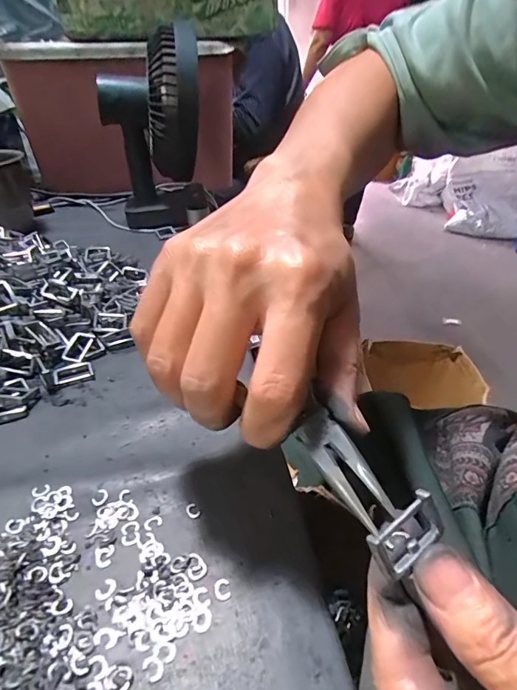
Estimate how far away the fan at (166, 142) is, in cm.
54.2
